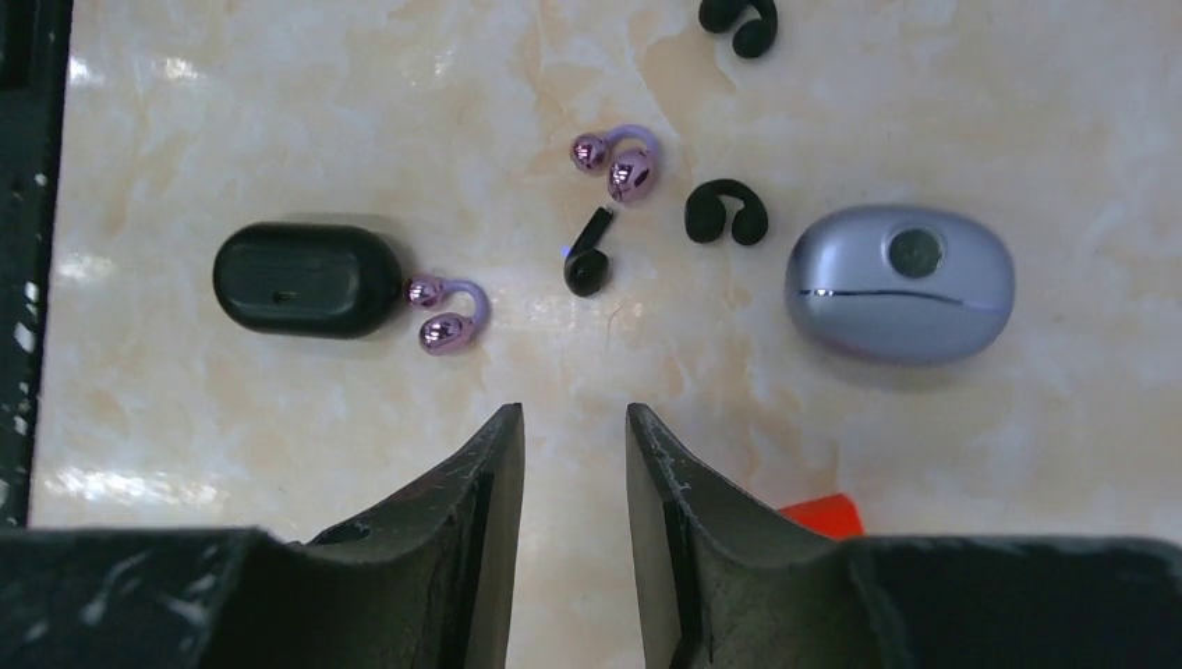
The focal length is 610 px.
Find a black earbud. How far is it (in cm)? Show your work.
Position in the image: (703, 205)
Opposite edges: (685, 211), (767, 211)
Apparent size = 767 − 685 = 82 px
Physical size ≈ 2.6 cm
Depth = focal length × physical size ÷ apparent size = 610 × 2.6 ÷ 82 = 19.3 cm
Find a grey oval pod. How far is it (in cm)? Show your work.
Position in the image: (901, 271)
Opposite edges: (788, 268), (1013, 300)
Apparent size = √((1013 − 788)² + (300 − 268)²) = 227 px
Physical size ≈ 6.2 cm
Depth = focal length × physical size ÷ apparent size = 610 × 6.2 ÷ 227 = 16.7 cm
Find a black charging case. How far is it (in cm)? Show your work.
Position in the image: (305, 278)
Opposite edges: (213, 274), (401, 285)
Apparent size = √((401 − 213)² + (285 − 274)²) = 188 px
Physical size ≈ 6.5 cm
Depth = focal length × physical size ÷ apparent size = 610 × 6.5 ÷ 188 = 21.1 cm
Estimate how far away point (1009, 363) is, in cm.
19.2
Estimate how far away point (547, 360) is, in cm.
21.2
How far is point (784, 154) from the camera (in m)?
0.201
